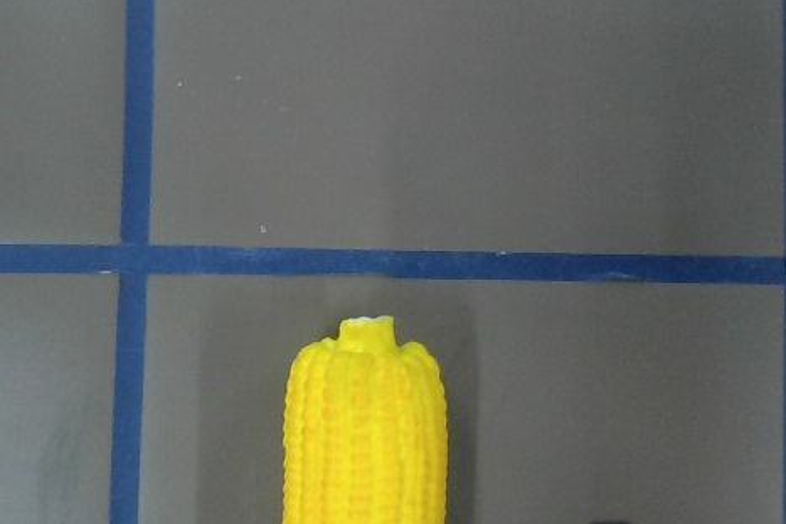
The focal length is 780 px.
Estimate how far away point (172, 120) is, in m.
0.27
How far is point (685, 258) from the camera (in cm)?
27.6
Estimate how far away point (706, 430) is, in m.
0.28
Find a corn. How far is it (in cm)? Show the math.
Location: (367, 408)
Edges: (284, 489), (444, 493)
Span in pixels = √((444 - 284)² + (493 - 489)²) = 160 px
True span ≈ 4.8 cm
Depth = focal length × true span / span in pixels = 780 × 4.8 / 160 = 23.4 cm
